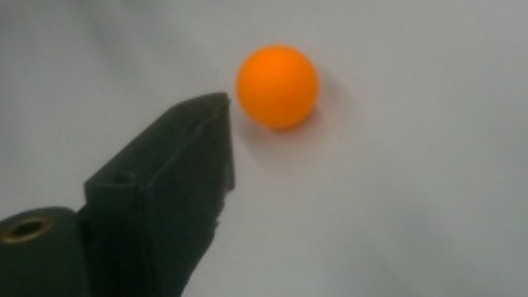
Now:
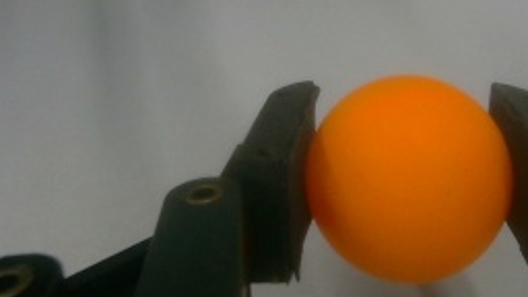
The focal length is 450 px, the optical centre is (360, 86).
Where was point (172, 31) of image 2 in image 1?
[143, 28]
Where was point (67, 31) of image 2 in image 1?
[72, 40]
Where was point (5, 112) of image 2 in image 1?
[41, 87]
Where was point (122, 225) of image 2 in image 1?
[133, 122]
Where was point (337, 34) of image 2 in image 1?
[249, 11]
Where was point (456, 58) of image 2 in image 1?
[323, 10]
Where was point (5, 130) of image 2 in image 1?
[44, 96]
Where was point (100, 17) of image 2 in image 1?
[92, 29]
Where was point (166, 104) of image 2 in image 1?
[147, 63]
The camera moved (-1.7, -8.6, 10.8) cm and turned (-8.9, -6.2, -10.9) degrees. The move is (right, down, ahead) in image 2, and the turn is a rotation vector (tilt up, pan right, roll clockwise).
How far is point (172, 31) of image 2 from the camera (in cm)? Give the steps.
Match in image 1: (143, 28)
Lens distortion: small
Corrected for the turn = (143, 28) rotated by (8.9, 6.2, 10.9) degrees = (214, -76)
Shift in y = -76 - 31 = -107 px
Pixels from centre = -76 - 86 = -162 px
Depth = (focal length * move down - pixels from centre * move ahead) / shift = (450 * (-8.6) - (-162) * 10.8) / (-107) = (-3870 - (-1749.6)) / (-107) = -2120.4 / (-107) = 19.8 cm
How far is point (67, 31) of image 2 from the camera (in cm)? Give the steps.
Match in image 1: (72, 40)
Lens distortion: small
Corrected for the turn = (72, 40) rotated by (8.9, 6.2, 10.9) degrees = (147, -76)
Shift in y = -76 - 31 = -107 px
Pixels from centre = -76 - 86 = -162 px
Depth = (focal length * move down - pixels from centre * move ahead) / shift = (450 * (-8.6) - (-162) * 10.8) / (-107) = (-3870 - (-1749.6)) / (-107) = -2120.4 / (-107) = 19.8 cm
